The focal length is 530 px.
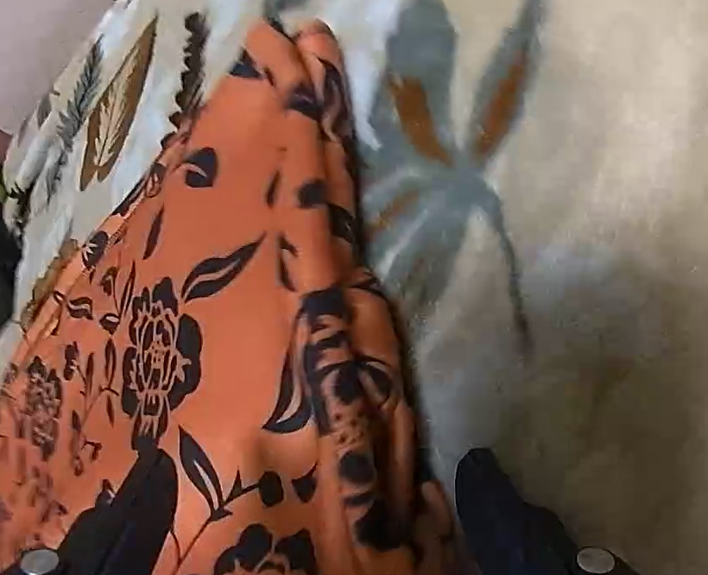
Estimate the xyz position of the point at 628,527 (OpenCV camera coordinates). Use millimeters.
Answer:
(62, 52, 98)

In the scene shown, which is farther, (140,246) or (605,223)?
(140,246)

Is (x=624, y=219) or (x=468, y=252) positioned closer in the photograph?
(x=624, y=219)

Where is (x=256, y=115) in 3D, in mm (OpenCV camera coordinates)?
(-37, -68, 199)

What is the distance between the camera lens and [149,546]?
86 millimetres

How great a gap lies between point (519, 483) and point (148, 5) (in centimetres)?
50.5

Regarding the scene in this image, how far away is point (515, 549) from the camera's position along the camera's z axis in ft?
0.261

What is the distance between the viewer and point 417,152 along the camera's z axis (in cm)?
17.5

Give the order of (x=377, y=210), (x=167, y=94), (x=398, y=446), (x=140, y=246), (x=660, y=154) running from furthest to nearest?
(x=167, y=94) → (x=140, y=246) → (x=377, y=210) → (x=398, y=446) → (x=660, y=154)

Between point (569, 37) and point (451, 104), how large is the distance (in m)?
0.048

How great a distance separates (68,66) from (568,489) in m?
0.661

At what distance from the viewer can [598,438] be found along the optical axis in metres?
0.109

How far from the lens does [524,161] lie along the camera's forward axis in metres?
0.141

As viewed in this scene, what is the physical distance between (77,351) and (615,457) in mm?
280

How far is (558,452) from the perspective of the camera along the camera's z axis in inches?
4.54

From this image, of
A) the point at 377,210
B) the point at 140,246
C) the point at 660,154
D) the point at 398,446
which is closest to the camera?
the point at 660,154

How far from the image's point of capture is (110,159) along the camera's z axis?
1.313 feet

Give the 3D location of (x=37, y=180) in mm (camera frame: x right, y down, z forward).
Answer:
(-385, -136, 560)

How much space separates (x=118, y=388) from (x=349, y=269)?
143mm

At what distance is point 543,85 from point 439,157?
0.140 ft

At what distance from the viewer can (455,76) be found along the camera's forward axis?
16.8 cm

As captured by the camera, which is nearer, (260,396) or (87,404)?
(260,396)

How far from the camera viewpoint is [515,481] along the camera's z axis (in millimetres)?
120
